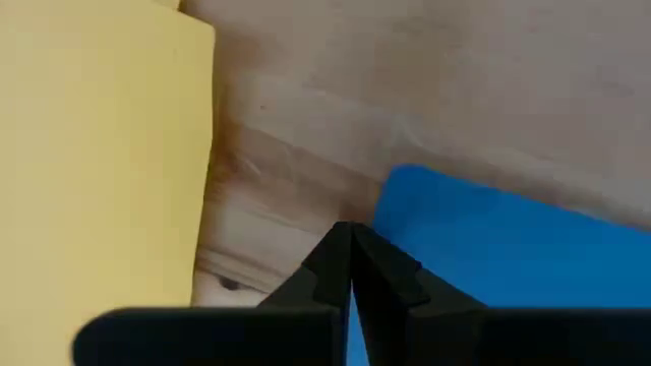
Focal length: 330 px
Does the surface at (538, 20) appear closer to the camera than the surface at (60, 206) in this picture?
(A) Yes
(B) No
A

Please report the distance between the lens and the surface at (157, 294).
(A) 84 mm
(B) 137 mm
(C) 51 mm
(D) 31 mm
B

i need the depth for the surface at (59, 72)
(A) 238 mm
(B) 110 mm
B

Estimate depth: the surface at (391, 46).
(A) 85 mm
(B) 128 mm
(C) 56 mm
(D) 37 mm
A

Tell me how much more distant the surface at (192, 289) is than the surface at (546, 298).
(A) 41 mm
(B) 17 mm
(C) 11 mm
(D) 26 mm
A

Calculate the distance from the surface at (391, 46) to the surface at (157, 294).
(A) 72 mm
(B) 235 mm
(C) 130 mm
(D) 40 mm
C

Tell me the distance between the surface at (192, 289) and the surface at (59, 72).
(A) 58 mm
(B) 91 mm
B

